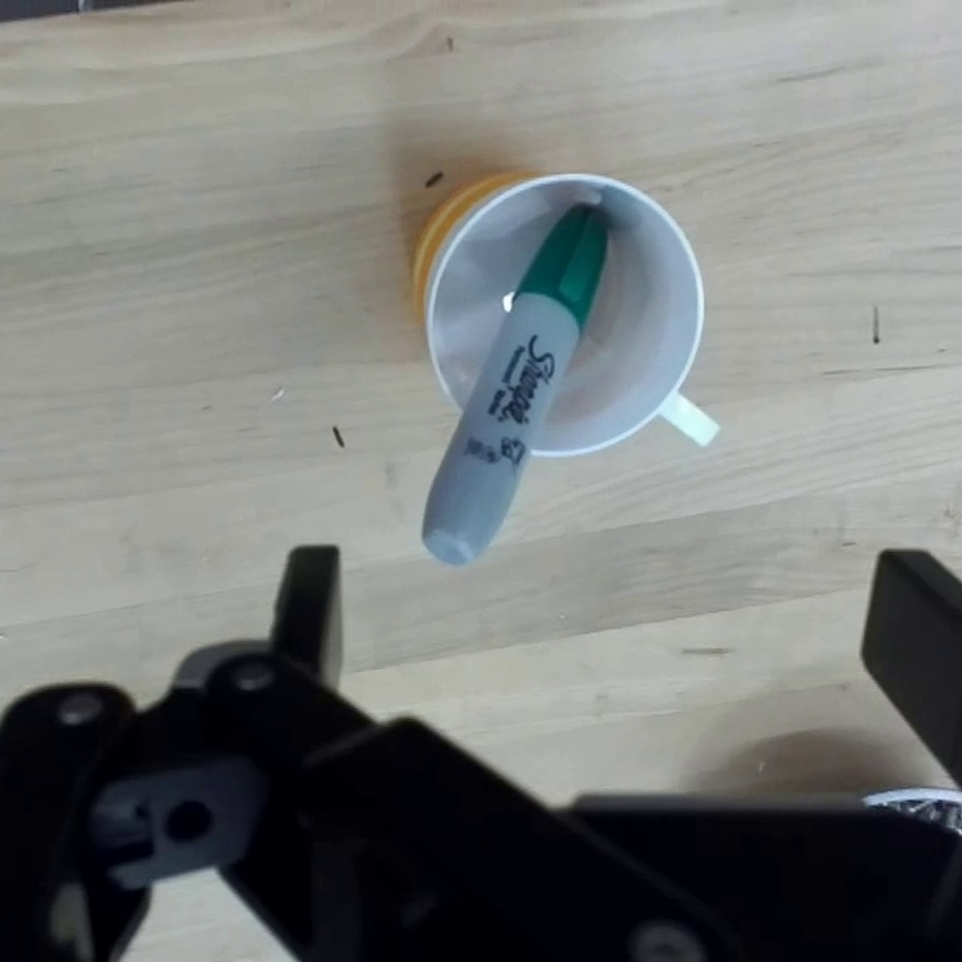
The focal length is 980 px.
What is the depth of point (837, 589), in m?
0.389
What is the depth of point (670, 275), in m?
0.268
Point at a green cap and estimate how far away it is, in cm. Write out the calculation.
Pixel: (568, 267)
Edge pixels: (543, 244), (600, 275)
Size in pixels = sqrt((600 - 543)^2 + (275 - 244)^2) = 65 px
Physical size: about 1.9 cm
Distance = focal length * physical size / size in pixels = 980 * 1.9 / 65 = 28.6 cm
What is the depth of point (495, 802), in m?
0.087
